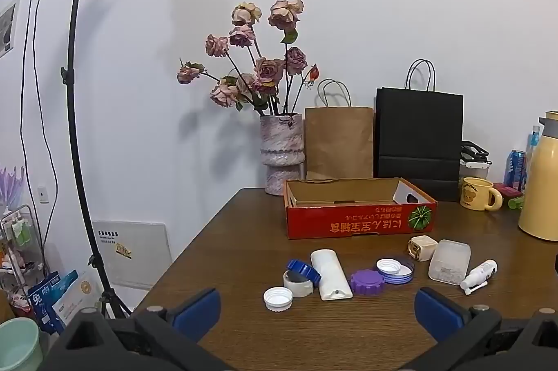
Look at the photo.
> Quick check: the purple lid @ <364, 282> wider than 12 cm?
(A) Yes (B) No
(B)
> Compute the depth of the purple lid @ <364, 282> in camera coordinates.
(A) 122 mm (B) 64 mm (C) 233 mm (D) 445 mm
(D)
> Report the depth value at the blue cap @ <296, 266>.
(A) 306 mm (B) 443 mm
(B)
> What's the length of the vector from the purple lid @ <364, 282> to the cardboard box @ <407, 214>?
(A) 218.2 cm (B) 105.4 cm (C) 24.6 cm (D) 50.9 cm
(C)
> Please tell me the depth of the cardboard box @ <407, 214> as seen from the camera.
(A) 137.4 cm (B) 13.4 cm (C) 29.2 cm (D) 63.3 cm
(D)
